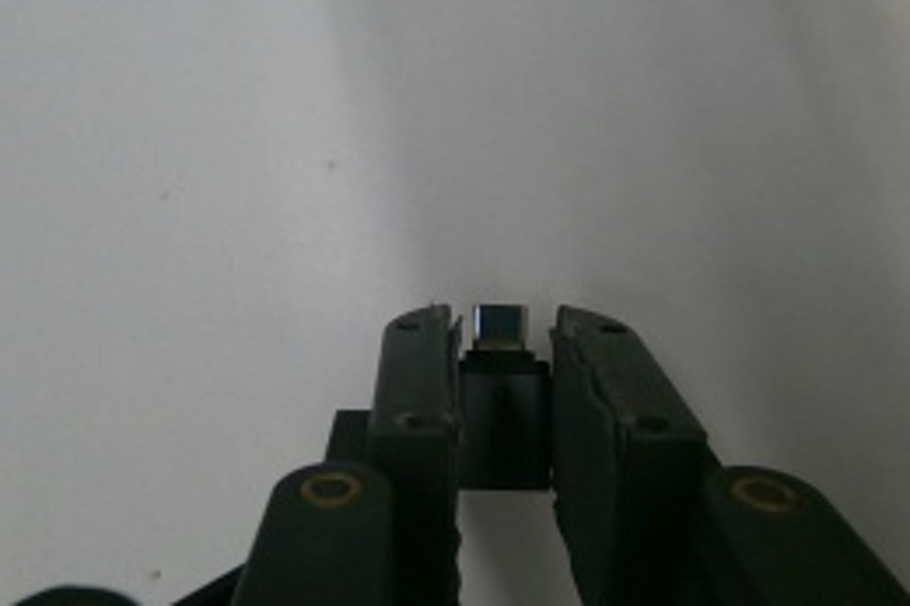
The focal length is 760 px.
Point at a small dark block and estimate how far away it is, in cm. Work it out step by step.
Pixel: (502, 401)
Edges: (505, 306), (505, 488)
Size in pixels = 488 - 306 = 182 px
Physical size ≈ 2.2 cm
Depth = focal length · physical size / size in pixels = 760 · 2.2 / 182 = 9.2 cm
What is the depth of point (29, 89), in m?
0.14
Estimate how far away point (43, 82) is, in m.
0.14
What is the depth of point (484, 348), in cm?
9.5
